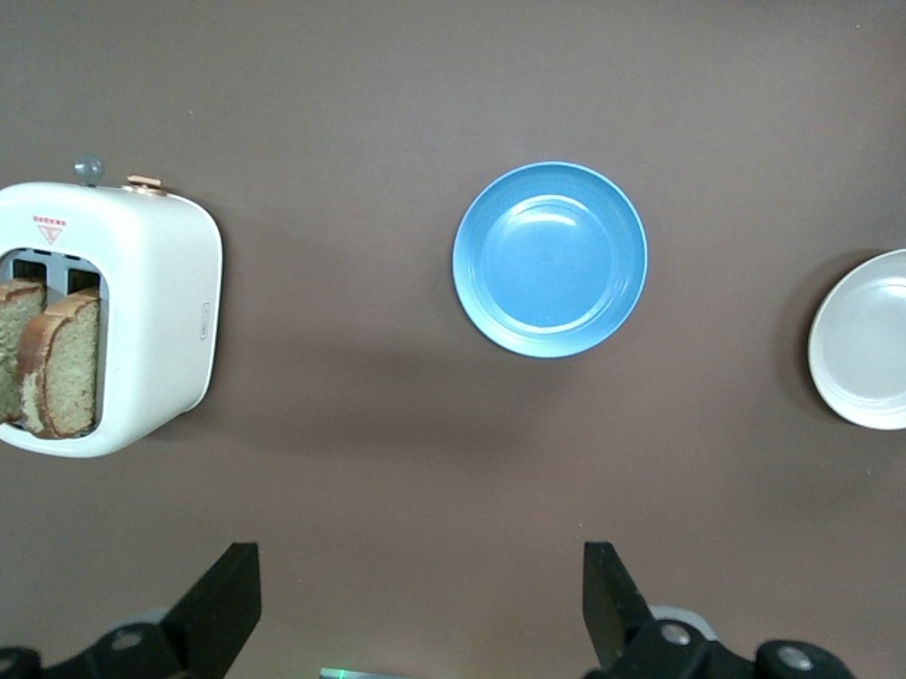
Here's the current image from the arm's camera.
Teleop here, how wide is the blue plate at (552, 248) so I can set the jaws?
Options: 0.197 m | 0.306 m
0.197 m
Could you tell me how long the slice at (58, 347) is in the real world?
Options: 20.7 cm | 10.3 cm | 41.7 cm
10.3 cm
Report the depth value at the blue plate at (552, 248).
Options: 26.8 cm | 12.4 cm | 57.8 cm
57.8 cm
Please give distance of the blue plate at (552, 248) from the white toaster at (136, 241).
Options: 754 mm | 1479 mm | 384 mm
384 mm
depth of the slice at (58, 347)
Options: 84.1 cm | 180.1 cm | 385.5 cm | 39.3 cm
39.3 cm
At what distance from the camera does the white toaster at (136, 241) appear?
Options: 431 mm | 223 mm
431 mm
